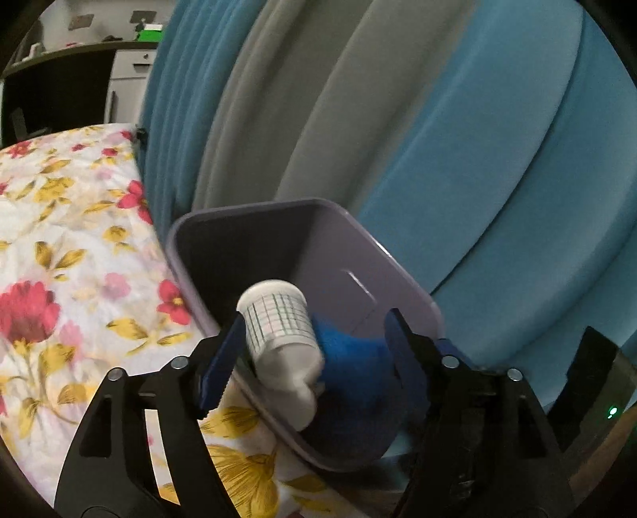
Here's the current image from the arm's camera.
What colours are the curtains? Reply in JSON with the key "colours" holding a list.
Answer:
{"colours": ["blue", "grey"]}
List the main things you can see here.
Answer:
bin, paper cups, floral cloth, curtains, desk, gripper
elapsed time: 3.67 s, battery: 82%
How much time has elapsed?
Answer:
The elapsed time is 3.67 s.
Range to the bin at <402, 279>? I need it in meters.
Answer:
0.291 m
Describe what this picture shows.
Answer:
A robot gripper is held above a bin with some discarded items inside, between a floral cloth and a set of long curtains.
